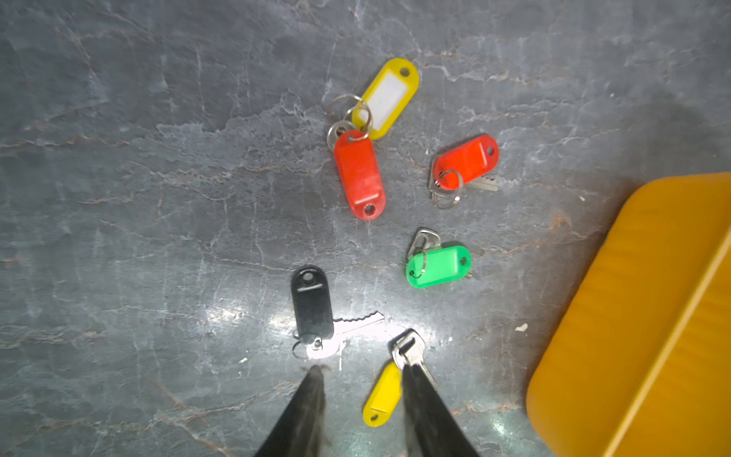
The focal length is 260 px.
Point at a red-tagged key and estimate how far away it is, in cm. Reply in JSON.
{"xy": [473, 157], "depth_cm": 16.5}
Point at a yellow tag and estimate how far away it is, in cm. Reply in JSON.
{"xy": [392, 89], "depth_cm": 14.2}
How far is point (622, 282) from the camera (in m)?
0.179
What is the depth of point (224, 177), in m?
0.135
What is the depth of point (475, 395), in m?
0.203
